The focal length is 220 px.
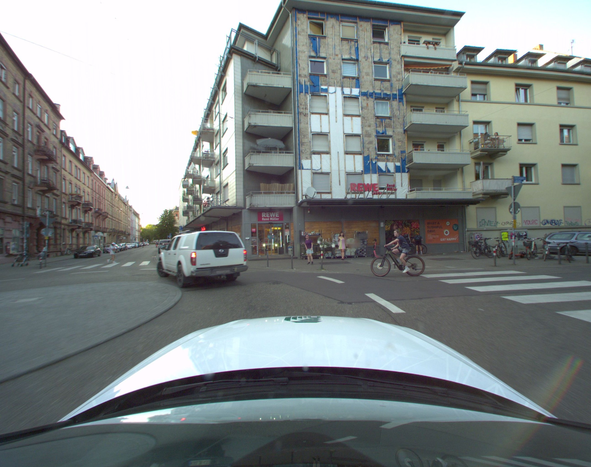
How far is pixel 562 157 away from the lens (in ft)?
59.1

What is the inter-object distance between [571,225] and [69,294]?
30583mm

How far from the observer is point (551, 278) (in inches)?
271

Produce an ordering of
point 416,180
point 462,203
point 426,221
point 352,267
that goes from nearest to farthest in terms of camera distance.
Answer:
point 352,267 → point 462,203 → point 426,221 → point 416,180

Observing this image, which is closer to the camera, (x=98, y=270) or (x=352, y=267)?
(x=352, y=267)

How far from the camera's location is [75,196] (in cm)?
3445

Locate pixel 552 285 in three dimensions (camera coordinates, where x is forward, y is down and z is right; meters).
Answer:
(6.08, 1.45, 6.95)

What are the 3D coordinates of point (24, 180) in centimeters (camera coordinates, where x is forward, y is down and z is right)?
(2184, -504, -2717)

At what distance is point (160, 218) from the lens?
2871 inches

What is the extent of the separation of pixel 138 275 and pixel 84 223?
4255 cm

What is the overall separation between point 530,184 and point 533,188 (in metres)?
0.41

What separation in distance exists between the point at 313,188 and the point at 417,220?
789cm

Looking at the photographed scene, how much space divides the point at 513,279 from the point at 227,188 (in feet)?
55.4

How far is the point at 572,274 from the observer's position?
7.48 meters

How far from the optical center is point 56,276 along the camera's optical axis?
1071 centimetres

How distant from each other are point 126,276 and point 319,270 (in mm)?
8598

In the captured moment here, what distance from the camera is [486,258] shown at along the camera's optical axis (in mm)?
12254

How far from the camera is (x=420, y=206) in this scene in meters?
16.1

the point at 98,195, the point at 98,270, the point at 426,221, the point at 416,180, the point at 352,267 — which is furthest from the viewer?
the point at 98,195

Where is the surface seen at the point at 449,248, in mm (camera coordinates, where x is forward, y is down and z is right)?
(16346, 1194, 11072)

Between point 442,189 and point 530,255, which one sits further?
point 442,189

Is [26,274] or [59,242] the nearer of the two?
[26,274]

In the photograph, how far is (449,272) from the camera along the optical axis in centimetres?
843
